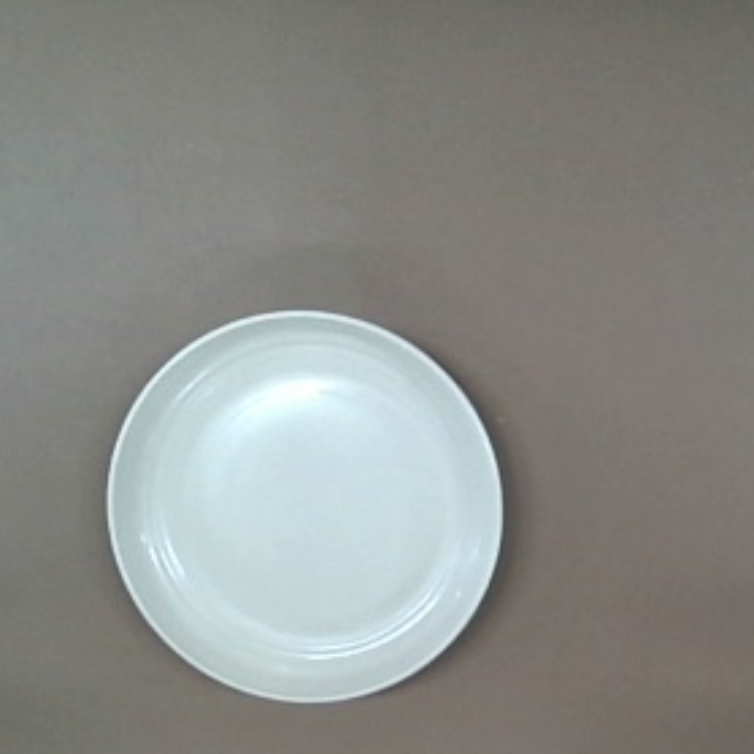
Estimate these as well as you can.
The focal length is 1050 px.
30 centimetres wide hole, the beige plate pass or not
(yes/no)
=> Yes
